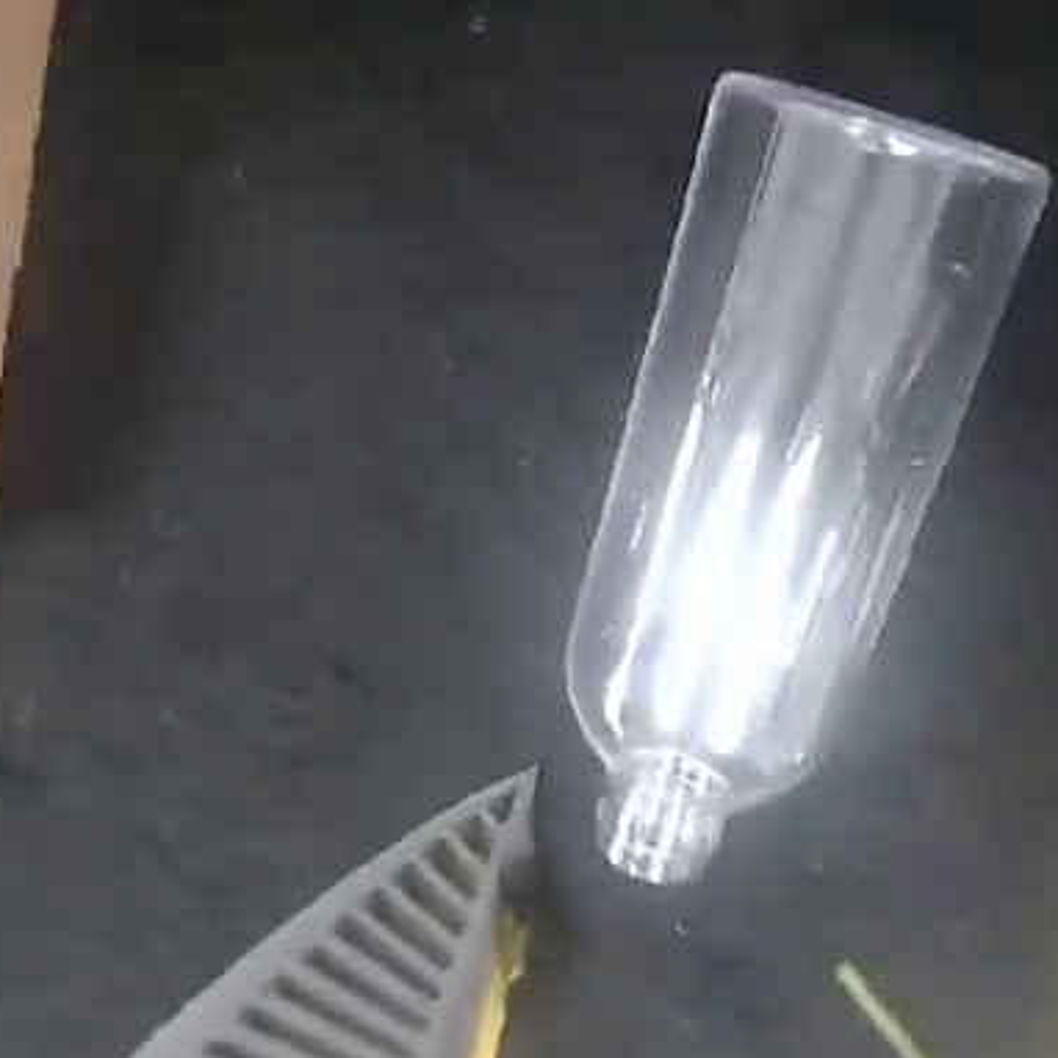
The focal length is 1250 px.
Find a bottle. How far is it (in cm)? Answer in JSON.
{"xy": [793, 452], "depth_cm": 16.8}
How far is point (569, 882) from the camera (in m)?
0.23
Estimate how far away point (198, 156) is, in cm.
18.7
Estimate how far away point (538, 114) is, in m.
0.18
